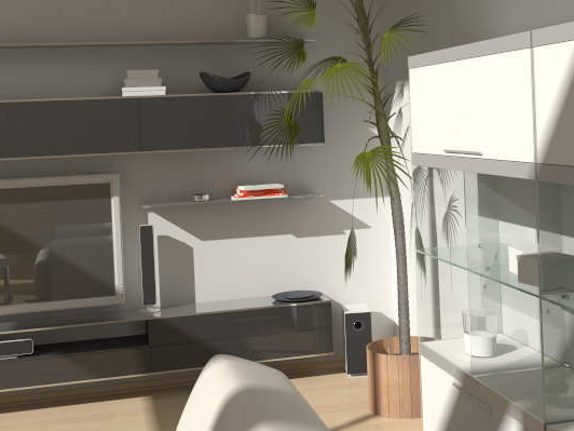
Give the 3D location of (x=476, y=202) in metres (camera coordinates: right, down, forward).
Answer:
(0.72, -0.05, 3.59)

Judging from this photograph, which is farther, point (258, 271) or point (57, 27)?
point (258, 271)

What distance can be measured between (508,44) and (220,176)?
9.15ft

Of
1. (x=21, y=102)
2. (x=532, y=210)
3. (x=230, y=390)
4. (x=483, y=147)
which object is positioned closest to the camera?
(x=230, y=390)

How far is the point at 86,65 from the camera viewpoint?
17.8 ft

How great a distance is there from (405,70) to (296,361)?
72.8 inches

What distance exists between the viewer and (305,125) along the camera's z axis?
5.40 meters

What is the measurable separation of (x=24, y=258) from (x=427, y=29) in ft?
8.23

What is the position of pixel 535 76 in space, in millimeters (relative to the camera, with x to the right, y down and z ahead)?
(780, -435, 2931)

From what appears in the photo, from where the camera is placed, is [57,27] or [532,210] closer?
[532,210]

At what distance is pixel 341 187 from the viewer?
19.0 ft

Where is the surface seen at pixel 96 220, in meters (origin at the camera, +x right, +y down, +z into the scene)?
(-1.05, 0.02, 5.43)

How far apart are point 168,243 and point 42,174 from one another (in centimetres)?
80

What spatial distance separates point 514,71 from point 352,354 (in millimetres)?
2810

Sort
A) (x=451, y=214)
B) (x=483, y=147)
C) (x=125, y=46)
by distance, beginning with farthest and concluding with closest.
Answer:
(x=125, y=46)
(x=451, y=214)
(x=483, y=147)

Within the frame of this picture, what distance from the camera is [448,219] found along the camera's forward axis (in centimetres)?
422

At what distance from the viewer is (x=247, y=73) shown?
5.52m

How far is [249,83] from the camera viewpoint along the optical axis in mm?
5615

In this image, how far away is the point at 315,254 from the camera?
5.79 meters

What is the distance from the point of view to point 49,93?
5402mm

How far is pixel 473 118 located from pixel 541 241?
2.11 feet

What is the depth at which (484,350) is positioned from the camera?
3655 mm

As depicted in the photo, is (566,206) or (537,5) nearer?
(566,206)
